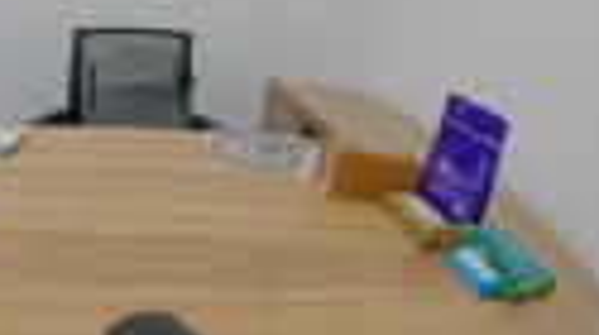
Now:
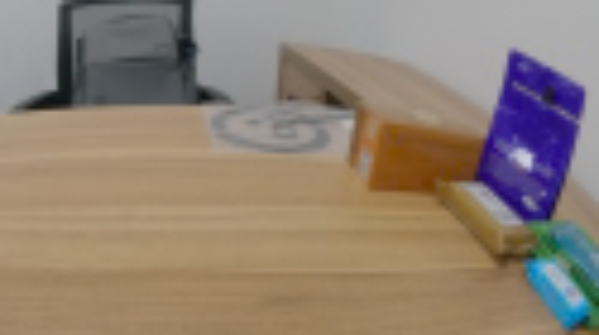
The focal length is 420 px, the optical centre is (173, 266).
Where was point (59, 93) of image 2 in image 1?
[70, 112]
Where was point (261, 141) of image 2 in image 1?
[249, 161]
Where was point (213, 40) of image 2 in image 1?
[207, 72]
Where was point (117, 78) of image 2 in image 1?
[124, 103]
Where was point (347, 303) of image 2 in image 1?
[306, 263]
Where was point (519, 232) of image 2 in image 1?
[442, 229]
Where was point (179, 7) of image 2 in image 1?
[180, 41]
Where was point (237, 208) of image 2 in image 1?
[232, 205]
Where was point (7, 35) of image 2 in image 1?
[19, 54]
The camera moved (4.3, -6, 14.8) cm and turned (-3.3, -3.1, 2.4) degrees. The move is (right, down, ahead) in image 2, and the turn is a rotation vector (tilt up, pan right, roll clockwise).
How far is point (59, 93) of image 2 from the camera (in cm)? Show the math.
In image 1: (70, 112)
Lens distortion: too large to triangulate
Estimated depth ≈ 118.8 cm
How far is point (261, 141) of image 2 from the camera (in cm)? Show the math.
In image 1: (249, 161)
Lens distortion: too large to triangulate
Estimated depth ≈ 48.7 cm
